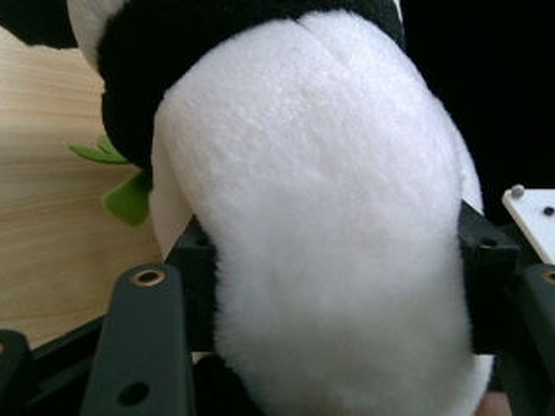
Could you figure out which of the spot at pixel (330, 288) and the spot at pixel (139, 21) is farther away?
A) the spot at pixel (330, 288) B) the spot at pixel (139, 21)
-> B
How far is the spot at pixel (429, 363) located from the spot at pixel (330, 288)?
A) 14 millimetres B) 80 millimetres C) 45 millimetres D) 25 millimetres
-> D
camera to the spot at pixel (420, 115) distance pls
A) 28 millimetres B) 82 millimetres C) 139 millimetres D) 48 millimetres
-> B
